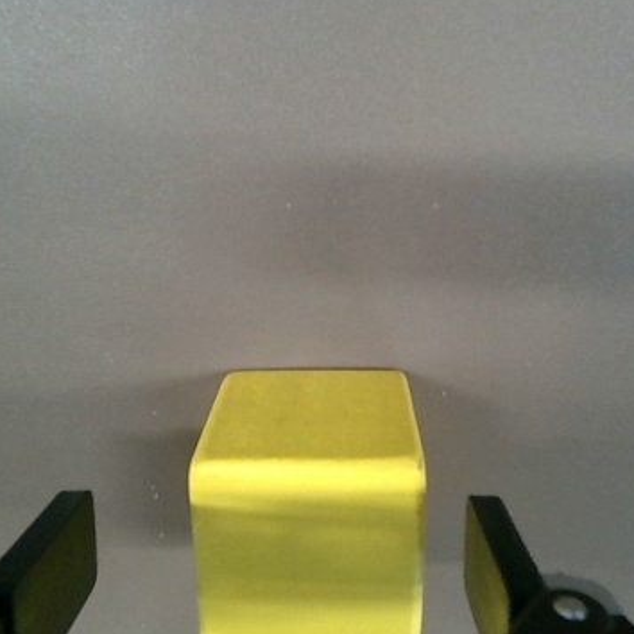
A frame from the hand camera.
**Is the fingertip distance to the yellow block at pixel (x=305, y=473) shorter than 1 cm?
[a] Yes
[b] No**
b

